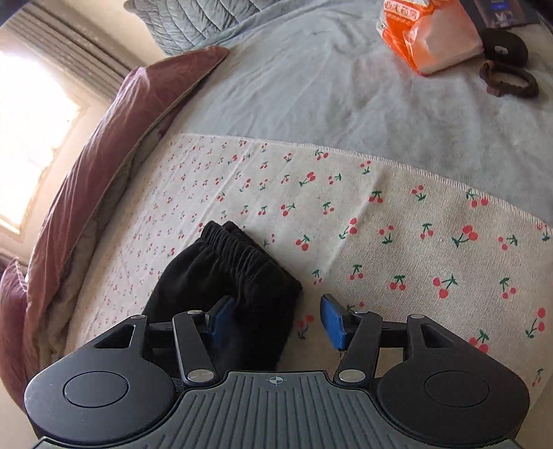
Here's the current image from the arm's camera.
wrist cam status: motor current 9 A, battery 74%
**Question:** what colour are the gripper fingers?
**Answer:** The gripper fingers are black.

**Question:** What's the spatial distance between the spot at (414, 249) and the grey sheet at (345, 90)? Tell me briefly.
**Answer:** Best guess: 22.0 cm.

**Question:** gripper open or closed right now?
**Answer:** open

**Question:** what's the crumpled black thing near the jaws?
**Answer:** a piece of cloth

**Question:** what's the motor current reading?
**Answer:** 9 A

